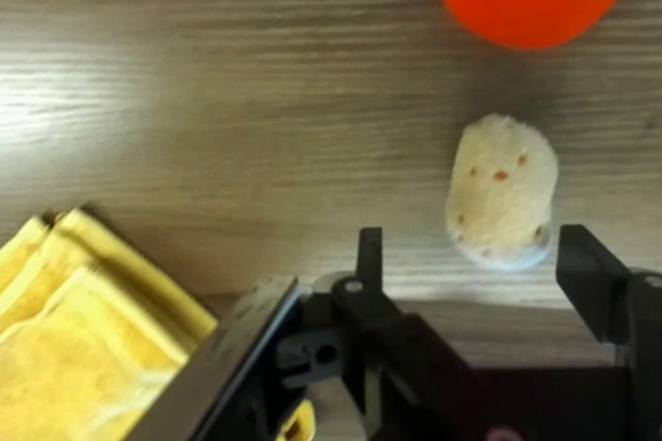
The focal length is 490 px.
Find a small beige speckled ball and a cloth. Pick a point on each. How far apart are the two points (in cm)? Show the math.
Small beige speckled ball: pixel (500, 192), depth ≈ 16.2 cm
Cloth: pixel (68, 355), depth ≈ 25.2 cm
Gap in the image plane ≈ 21.9 cm
Depth gap = 25.2 - 16.2 = 9.0 cm
Total distance = √(gap in the image plane² + depth gap²) = √(21.9² + 9.0²) = 23.7 cm
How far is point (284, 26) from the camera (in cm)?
17.7
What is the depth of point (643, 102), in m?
0.17
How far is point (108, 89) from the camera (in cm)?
20.0
